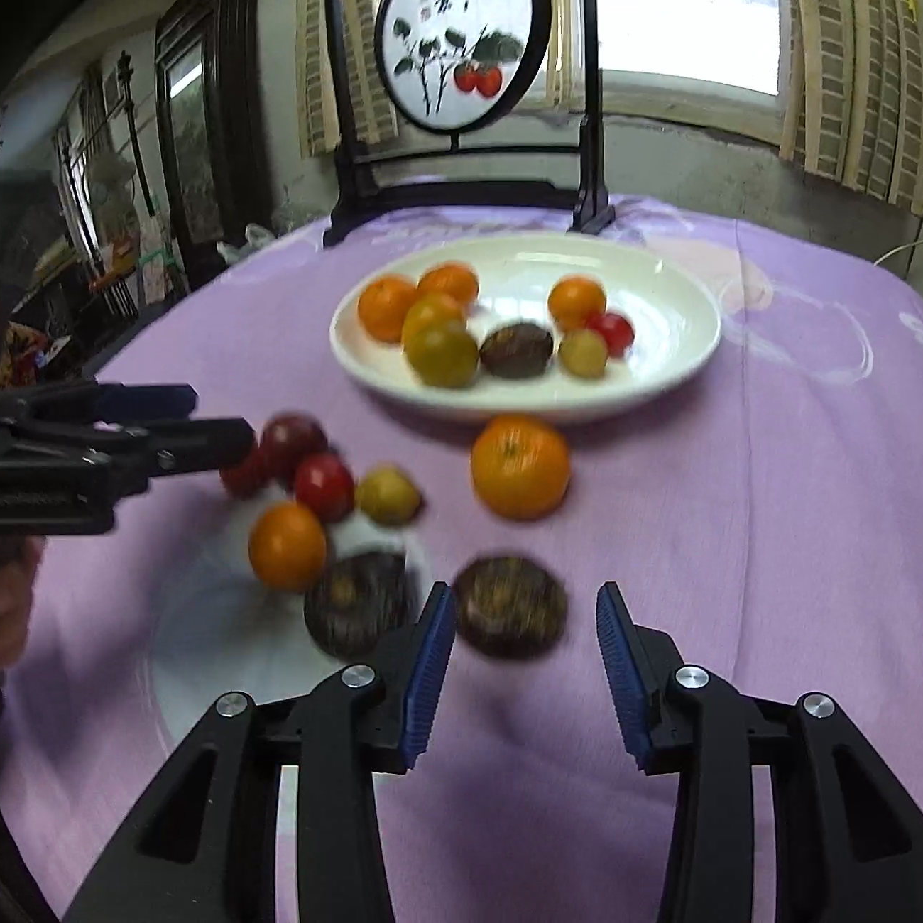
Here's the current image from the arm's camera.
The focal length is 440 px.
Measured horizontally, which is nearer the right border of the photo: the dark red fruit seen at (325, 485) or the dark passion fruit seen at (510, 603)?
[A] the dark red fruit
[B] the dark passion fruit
[B] the dark passion fruit

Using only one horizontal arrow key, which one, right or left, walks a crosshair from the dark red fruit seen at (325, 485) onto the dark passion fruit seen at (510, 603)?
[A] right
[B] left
[A] right

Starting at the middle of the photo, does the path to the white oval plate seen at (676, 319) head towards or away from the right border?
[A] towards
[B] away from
[A] towards

